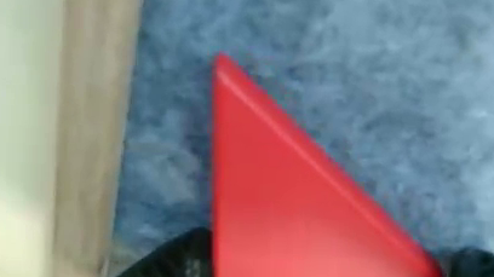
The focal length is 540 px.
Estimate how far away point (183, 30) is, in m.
0.090
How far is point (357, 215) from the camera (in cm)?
9.9
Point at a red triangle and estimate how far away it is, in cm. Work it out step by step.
Pixel: (317, 275)
Edges: (213, 238), (410, 239)
Size in the image = √((410 - 213)² + (239 - 238)²) = 197 px
True size ≈ 3.8 cm
Depth = focal length × true size / size in the image = 540 × 3.8 / 197 = 10.4 cm
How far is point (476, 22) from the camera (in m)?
0.087
